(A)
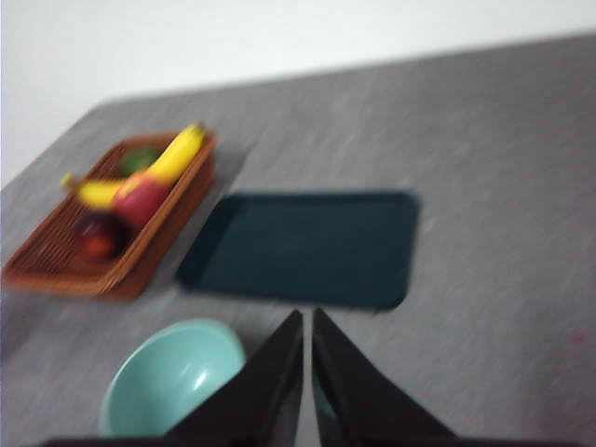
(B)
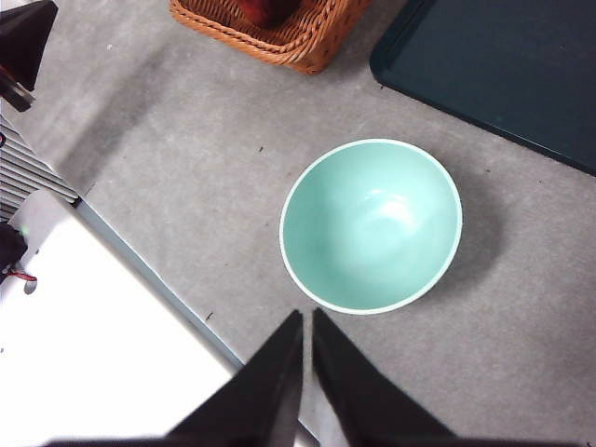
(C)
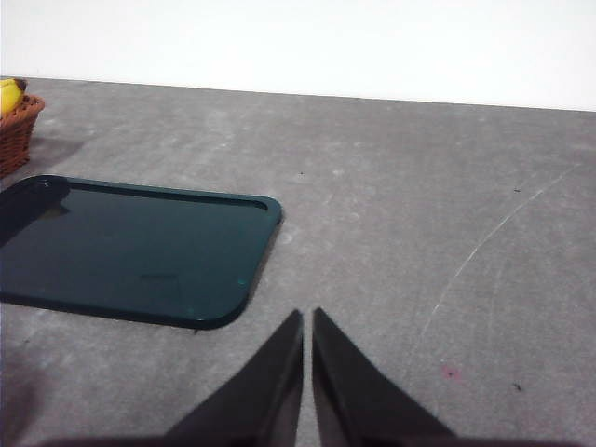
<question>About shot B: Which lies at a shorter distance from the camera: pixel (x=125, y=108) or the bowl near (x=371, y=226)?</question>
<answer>bowl near (x=371, y=226)</answer>
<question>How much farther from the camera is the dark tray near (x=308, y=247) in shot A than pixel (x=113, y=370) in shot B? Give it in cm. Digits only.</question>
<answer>9.1</answer>
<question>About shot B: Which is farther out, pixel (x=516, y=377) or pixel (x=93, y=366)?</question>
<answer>pixel (x=93, y=366)</answer>
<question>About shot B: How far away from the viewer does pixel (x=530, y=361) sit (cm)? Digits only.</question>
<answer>26.0</answer>
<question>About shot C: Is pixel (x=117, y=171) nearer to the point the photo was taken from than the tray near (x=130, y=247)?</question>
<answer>no</answer>
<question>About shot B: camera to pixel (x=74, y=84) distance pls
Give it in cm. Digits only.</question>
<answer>54.9</answer>
